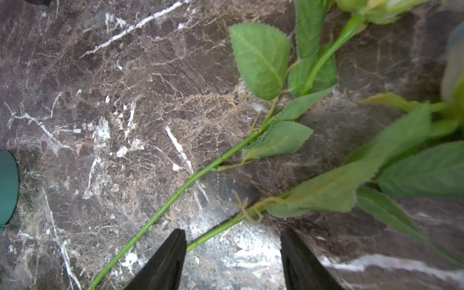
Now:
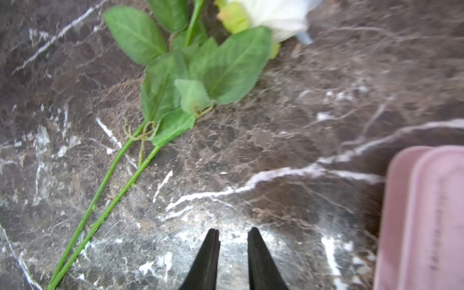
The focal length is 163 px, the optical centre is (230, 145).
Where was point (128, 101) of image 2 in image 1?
[207, 118]
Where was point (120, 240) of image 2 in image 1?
hidden
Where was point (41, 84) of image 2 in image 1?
[110, 75]
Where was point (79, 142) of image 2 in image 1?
[142, 147]
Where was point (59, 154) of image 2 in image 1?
[117, 154]
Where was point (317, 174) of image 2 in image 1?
out of view
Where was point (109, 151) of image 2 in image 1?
[175, 168]
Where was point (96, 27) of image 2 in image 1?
[181, 25]
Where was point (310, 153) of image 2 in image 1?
[462, 255]
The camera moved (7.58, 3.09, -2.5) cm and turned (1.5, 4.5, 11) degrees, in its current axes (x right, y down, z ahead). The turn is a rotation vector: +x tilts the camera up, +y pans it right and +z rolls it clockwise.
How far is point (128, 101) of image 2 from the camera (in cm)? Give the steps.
Same point in image 1: (207, 118)
Lens distortion: small
With the camera's turn undone = (207, 118) rotated by (-1.5, -4.5, -11) degrees = (190, 128)
Shift in x = 190 − 128 = 62 px
Pixels from centre = 190 − 230 = -40 px
Depth = (focal length × move right − pixels from centre × move ahead) ÷ shift = (163 × 7.58 − (-40) × (-2.5)) ÷ 62 = (1235.54 − 100) ÷ 62 = 1135.54 ÷ 62 = 18.3 cm
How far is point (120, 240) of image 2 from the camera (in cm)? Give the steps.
Same point in image 1: hidden, so can't triangulate
Estimated depth ≈ 18.0 cm
